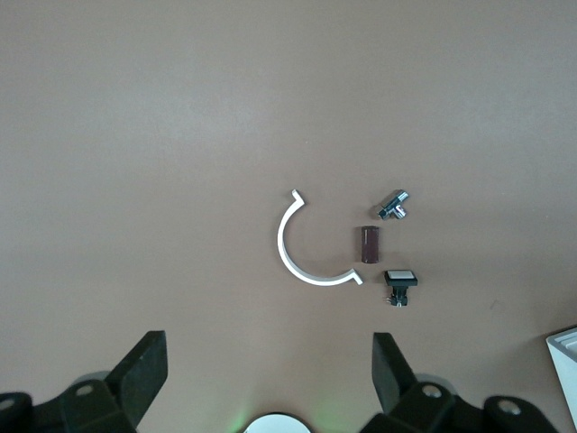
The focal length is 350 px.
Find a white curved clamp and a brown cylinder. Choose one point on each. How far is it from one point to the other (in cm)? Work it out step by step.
White curved clamp: at (309, 279), depth: about 61.2 cm
Brown cylinder: at (370, 232), depth: about 58.8 cm
Gap in the image plane: about 13.0 cm
Depth gap = 61.2 - 58.8 = 2.4 cm
Total distance = sqrt(gap in the image plane^2 + depth gap^2) = sqrt(13.0^2 + 2.4^2) = 13.2 cm
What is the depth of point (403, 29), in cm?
55.2
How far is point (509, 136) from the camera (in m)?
0.572
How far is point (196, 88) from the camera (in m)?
0.587
